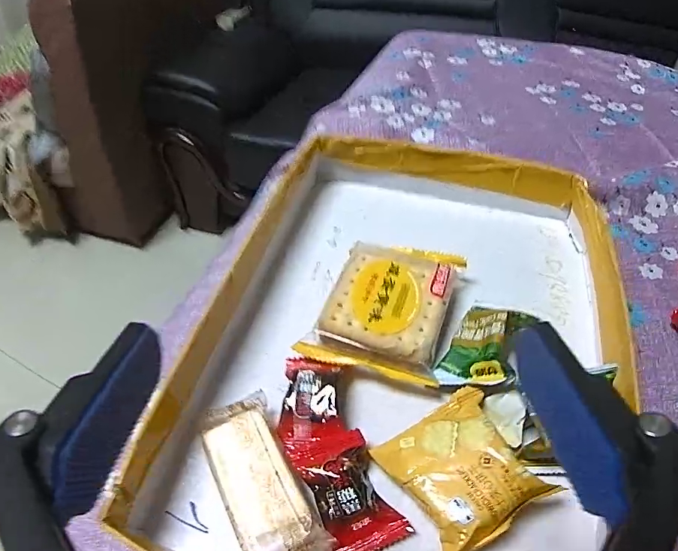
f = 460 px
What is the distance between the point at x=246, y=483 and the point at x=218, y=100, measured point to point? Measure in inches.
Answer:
43.7
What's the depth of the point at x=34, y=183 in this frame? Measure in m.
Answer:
1.247
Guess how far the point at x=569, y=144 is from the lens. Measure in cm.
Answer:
41.8
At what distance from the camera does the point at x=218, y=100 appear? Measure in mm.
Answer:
1123
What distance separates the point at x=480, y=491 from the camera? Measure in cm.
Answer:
18.0
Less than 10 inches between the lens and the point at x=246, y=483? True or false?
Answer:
true
